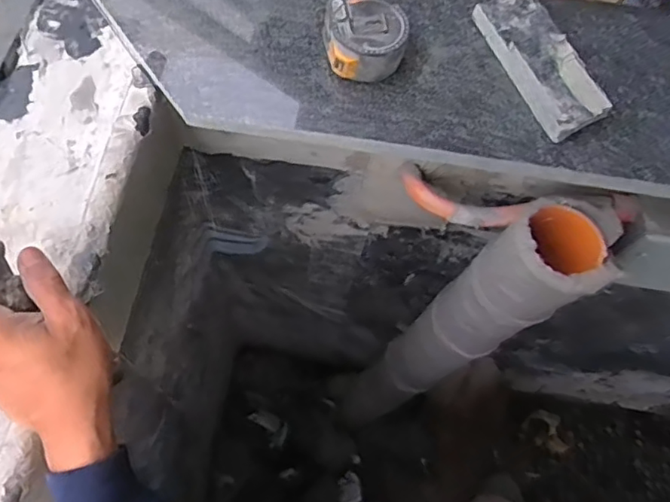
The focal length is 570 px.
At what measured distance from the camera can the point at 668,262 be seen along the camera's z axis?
1.988 ft

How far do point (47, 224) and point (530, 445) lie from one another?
1323mm

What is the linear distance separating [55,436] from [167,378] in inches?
16.68

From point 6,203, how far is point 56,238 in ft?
0.18

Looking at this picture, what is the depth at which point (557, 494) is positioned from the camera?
145.9 cm

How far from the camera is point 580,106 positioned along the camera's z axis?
489 millimetres

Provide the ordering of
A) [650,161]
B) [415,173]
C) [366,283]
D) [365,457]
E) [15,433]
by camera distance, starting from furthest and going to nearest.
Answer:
1. [365,457]
2. [366,283]
3. [415,173]
4. [650,161]
5. [15,433]

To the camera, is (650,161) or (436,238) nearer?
(650,161)

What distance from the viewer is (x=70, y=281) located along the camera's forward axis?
0.44m

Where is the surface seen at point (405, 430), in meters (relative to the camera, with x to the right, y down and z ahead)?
(0.163, 0.417, 1.391)

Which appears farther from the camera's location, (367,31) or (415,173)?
(415,173)

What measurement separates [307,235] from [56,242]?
0.40 m

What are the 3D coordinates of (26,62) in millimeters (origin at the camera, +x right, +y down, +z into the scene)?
(-290, -177, 514)

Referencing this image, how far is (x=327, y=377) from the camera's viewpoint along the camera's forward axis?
4.692 feet

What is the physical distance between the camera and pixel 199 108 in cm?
48.1

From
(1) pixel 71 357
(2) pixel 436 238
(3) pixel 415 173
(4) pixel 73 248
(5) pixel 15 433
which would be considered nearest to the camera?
(1) pixel 71 357

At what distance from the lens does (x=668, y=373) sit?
1216 millimetres

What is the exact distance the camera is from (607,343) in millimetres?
1094

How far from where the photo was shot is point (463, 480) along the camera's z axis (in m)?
1.39

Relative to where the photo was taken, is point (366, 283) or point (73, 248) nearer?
point (73, 248)

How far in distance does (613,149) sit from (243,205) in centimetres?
43.6

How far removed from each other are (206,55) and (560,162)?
1.061 ft

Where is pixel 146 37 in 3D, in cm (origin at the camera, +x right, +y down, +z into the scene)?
(-17.2, -19.5, 50.1)
